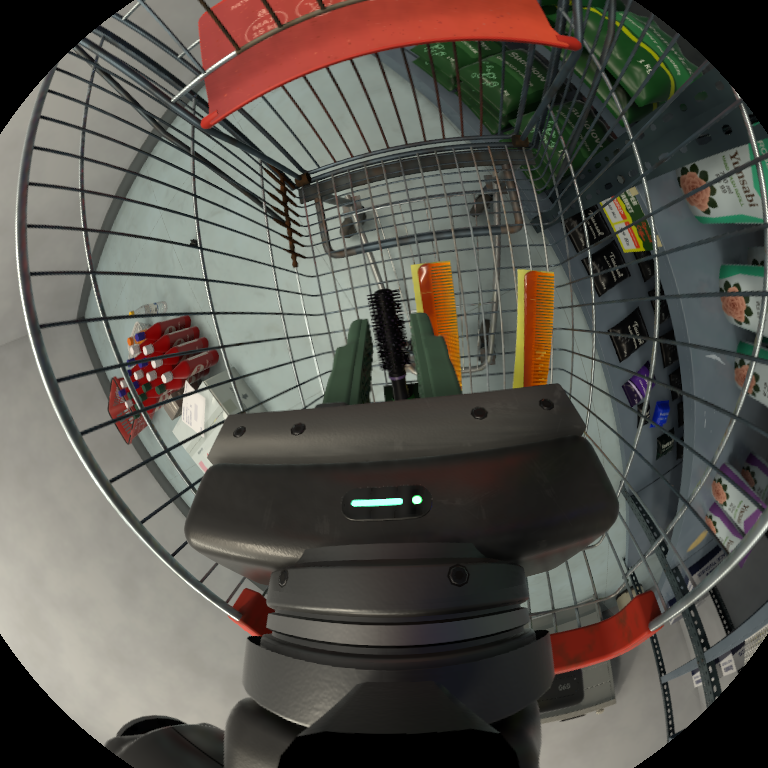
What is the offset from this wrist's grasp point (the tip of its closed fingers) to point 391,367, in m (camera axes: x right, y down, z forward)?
(0.006, 0.010, 0.194)

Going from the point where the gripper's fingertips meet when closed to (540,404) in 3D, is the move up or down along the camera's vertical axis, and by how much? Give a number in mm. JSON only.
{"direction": "down", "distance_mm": 37}

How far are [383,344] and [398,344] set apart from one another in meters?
0.02

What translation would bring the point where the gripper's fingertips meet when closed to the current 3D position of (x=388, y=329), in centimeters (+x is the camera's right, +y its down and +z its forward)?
(0.1, -3.4, 16.9)

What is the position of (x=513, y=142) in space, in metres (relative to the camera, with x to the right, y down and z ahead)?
(0.164, -0.305, 0.226)

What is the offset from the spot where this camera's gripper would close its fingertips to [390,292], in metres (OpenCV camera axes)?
(0.004, -0.080, 0.162)

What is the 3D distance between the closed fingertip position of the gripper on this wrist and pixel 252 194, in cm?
26.7

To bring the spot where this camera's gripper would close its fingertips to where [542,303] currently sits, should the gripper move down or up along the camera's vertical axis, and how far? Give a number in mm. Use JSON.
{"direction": "up", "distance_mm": 74}

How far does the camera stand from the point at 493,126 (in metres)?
0.48

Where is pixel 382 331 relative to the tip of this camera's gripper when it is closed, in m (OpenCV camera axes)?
(-0.006, -0.034, 0.182)

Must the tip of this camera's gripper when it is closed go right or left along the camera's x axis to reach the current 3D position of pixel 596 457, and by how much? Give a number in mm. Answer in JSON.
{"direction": "right", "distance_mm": 48}

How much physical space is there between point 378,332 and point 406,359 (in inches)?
1.97

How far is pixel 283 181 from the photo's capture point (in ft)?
0.97

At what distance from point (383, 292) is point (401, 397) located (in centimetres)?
14.2

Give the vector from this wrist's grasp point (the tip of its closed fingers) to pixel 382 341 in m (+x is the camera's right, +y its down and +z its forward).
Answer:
(-0.006, -0.023, 0.190)

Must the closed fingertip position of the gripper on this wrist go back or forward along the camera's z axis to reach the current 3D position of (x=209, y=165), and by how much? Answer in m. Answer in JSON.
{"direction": "forward", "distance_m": 0.020}

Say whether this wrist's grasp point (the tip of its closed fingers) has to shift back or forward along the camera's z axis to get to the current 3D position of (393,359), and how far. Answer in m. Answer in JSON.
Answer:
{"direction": "forward", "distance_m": 0.190}

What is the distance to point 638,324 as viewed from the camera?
0.56 metres

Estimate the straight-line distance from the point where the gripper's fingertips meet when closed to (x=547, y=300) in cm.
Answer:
27.0

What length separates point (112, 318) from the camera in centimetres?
11.7
